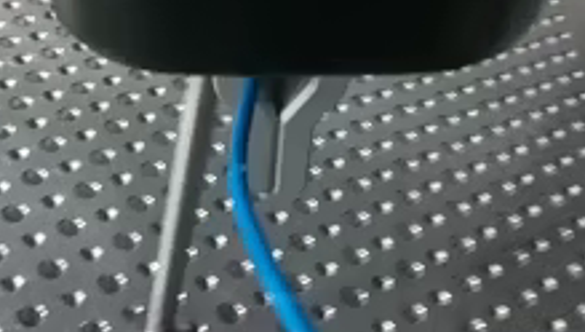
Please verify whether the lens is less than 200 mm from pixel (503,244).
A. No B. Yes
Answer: A
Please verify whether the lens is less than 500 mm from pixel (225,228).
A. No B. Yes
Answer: B
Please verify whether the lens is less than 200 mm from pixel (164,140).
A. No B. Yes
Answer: A
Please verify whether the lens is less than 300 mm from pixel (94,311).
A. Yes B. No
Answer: A
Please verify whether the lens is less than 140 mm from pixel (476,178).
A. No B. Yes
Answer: A
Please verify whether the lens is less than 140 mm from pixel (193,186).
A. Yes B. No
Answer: B
